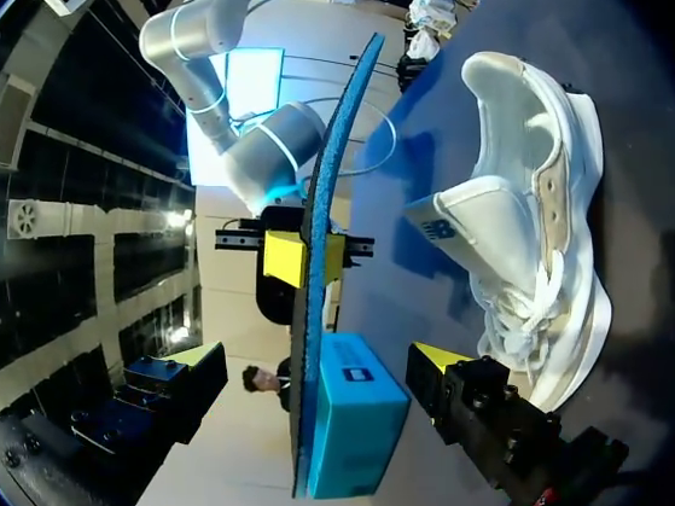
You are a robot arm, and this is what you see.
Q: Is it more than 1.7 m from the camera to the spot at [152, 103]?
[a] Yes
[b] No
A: [a]
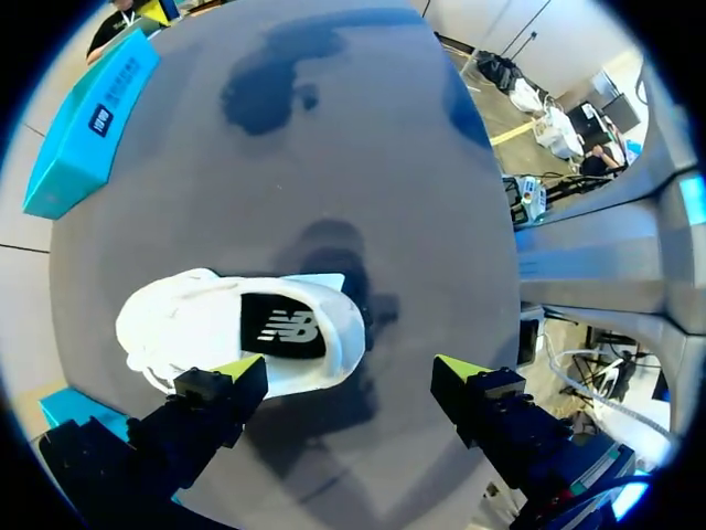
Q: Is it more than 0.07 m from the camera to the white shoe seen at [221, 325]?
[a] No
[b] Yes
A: [b]
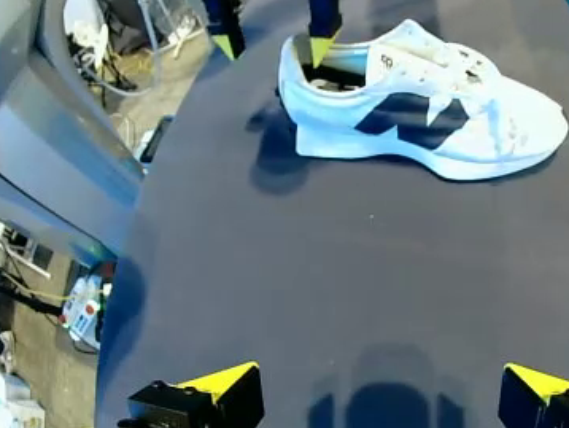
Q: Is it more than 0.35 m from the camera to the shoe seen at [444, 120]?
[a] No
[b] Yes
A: [a]
